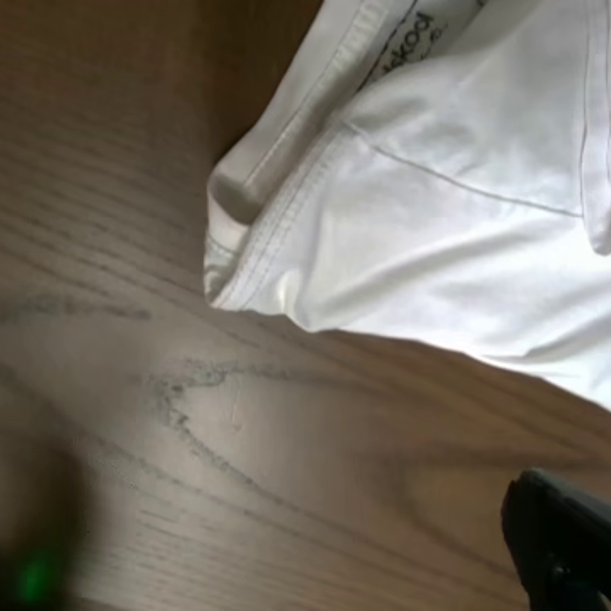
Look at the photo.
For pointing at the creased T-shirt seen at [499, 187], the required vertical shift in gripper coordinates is up.
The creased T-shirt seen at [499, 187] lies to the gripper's right.
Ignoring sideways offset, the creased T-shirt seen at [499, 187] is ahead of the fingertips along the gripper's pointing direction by 11.7 centimetres.
